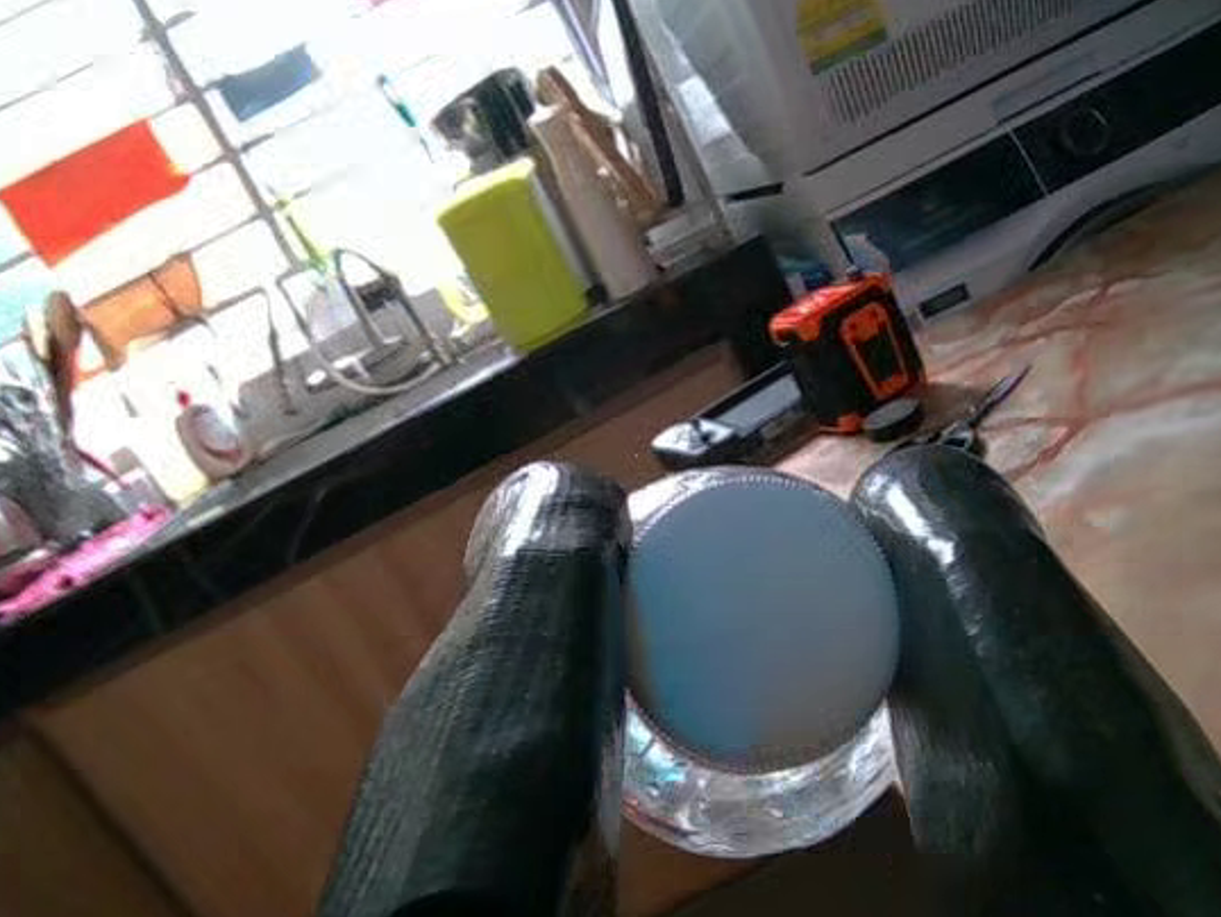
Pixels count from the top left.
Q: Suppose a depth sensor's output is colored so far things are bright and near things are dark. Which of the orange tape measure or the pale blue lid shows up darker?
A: The pale blue lid.
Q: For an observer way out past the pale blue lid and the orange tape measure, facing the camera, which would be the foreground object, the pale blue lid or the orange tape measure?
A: The orange tape measure.
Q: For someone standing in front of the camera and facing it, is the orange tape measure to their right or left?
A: Left.
